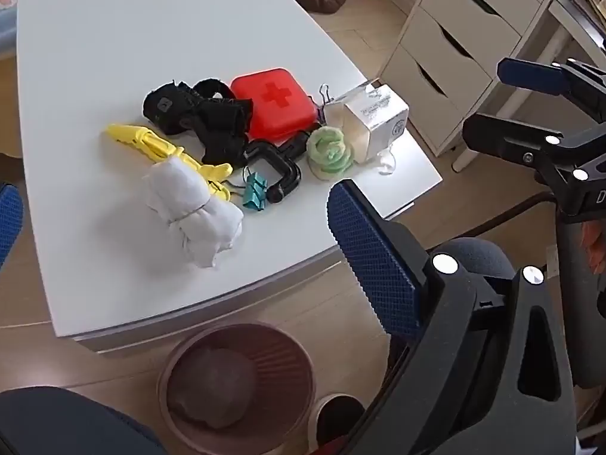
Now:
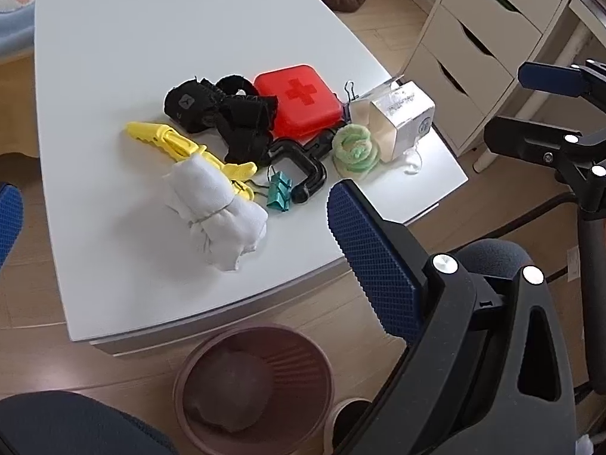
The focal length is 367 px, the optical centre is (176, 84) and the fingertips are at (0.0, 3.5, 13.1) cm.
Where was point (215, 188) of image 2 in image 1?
[192, 188]
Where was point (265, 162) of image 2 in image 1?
[241, 163]
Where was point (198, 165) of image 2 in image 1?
[175, 166]
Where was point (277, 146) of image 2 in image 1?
[253, 148]
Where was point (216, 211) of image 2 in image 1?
[193, 210]
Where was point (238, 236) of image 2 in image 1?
[215, 235]
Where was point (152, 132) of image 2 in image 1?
[131, 134]
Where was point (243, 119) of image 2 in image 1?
[219, 121]
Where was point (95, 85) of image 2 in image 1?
[76, 88]
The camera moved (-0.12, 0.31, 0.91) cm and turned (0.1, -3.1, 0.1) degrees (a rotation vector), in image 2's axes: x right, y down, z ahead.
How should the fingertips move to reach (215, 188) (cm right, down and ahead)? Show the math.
In image 1: (192, 188)
Lens distortion: small
Without the rotation = (192, 188) rotated by (-0.1, 3.1, -0.1) degrees = (212, 189)
Disparity in x = 212 - 215 = -3 px, too small to triangulate
Estimated depth: about 20.5 cm
Right of the camera: about 2.2 cm
Down from the camera: about 6.0 cm
Offset = (right, down, depth) - fingertips = (2.2, 6.0, 20.5) - (0.0, 3.5, 13.1) = (2.2, 2.5, 7.4) cm
Would the fingertips close on that exact spot? no
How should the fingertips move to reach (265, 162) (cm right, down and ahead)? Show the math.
In image 1: (241, 163)
Lens distortion: small
Without the rotation = (241, 163) rotated by (-0.1, 3.1, -0.1) degrees = (262, 164)
Disparity in x = 262 - 265 = -3 px, too small to triangulate
Estimated depth: about 25.3 cm
Right of the camera: about 6.4 cm
Down from the camera: about 5.5 cm
Offset = (right, down, depth) - fingertips = (6.4, 5.5, 25.3) - (0.0, 3.5, 13.1) = (6.4, 2.0, 12.2) cm
Would the fingertips close on that exact spot? no
